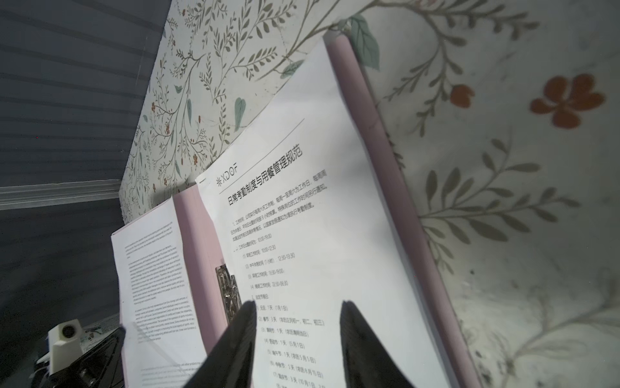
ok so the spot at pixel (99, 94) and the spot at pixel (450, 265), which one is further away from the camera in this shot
spot at pixel (99, 94)
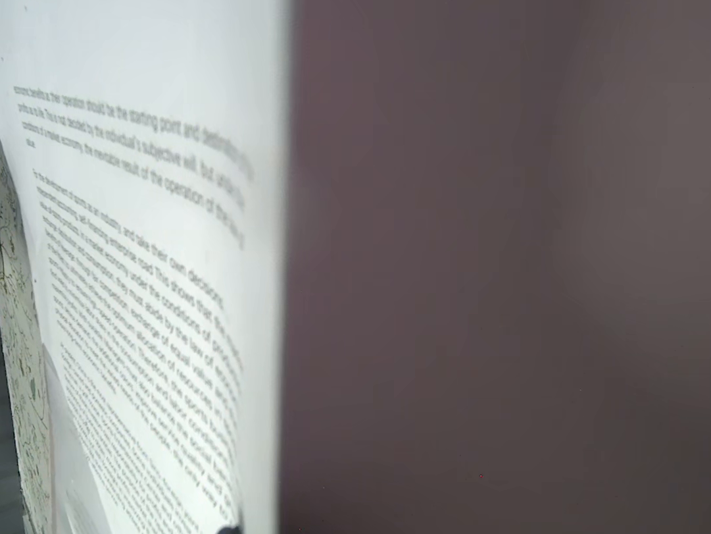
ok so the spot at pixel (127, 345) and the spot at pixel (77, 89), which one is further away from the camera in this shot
spot at pixel (127, 345)
